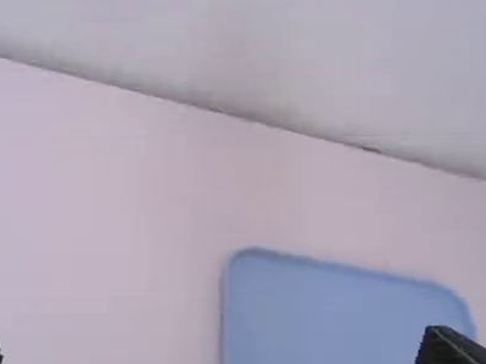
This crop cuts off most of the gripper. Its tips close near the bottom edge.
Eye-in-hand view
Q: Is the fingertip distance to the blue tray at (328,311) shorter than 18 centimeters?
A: No
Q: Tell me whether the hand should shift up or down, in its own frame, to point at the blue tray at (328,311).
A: Down
